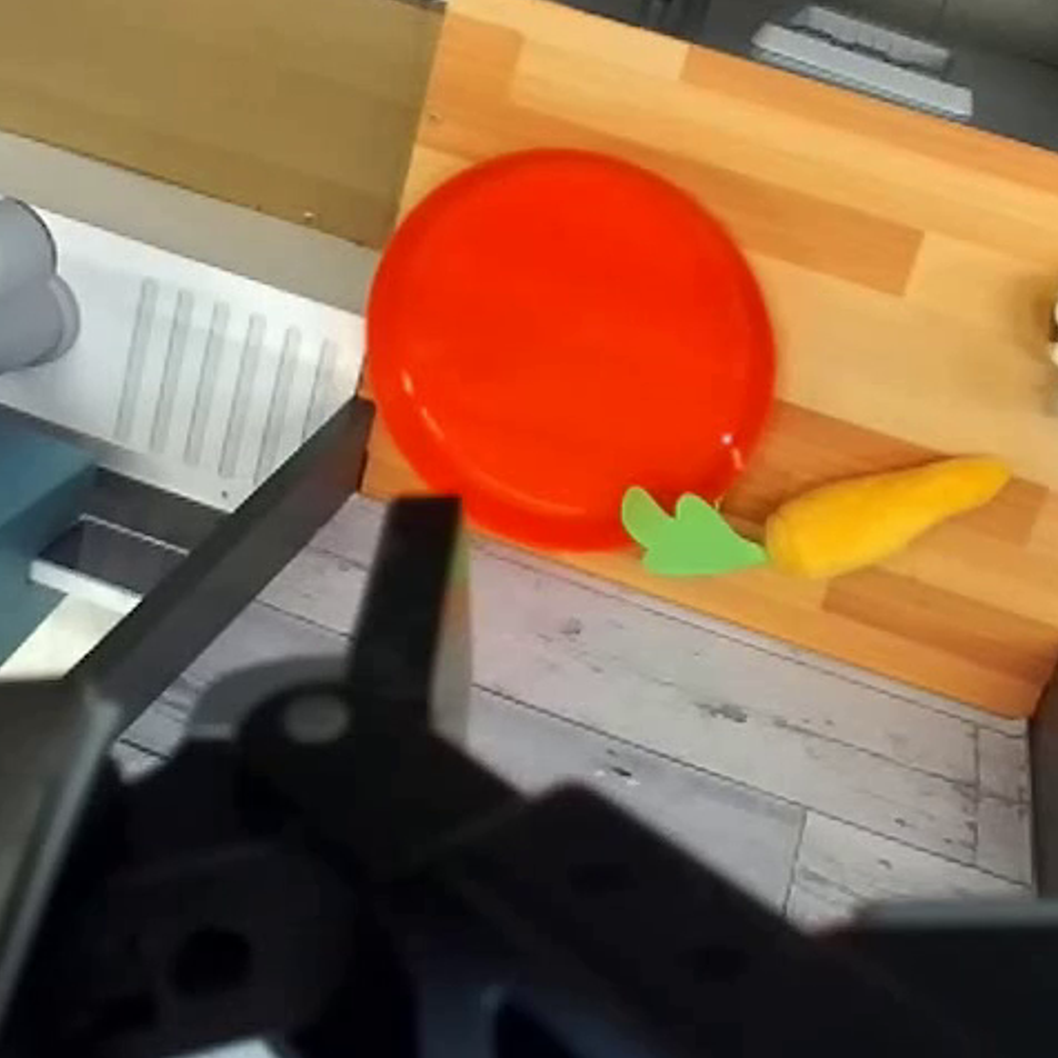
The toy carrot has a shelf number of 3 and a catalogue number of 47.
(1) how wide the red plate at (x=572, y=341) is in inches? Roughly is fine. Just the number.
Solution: 7
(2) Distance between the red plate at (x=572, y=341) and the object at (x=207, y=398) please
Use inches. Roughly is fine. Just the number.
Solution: 7
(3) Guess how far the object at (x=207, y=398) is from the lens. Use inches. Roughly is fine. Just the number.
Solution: 30
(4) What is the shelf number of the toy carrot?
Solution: 3
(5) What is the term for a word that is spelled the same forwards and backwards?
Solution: A palindrome
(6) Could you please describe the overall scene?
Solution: A red plate and a yellow-orange toy carrot with green leaves rest on a wooden surface. Part of a dark robotic gripper occupies the foreground, above grey wood-patterned planks. A white ridged surface is visible on the left.
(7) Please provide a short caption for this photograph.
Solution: Plate and toy carrot on a wooden counter
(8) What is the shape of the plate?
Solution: The plate is round.
